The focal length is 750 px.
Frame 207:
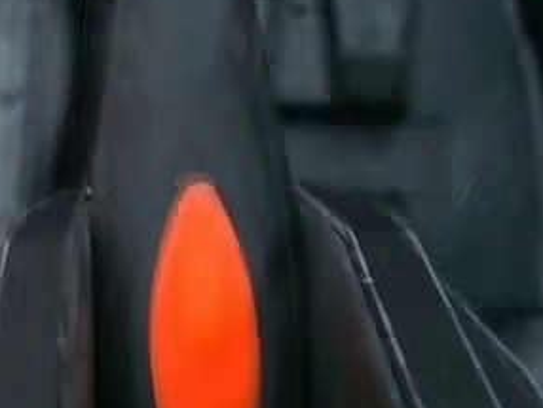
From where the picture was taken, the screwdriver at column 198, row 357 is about 73 millimetres away.
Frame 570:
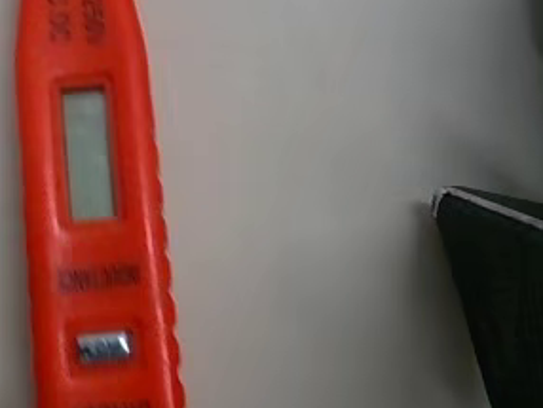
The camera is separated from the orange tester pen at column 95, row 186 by 90 millimetres.
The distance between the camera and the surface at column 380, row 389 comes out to 99 millimetres.
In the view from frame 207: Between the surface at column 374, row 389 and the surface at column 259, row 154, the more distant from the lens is the surface at column 259, row 154.
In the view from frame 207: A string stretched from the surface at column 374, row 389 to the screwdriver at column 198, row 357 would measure 18 millimetres.
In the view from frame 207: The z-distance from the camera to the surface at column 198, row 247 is 76 millimetres.
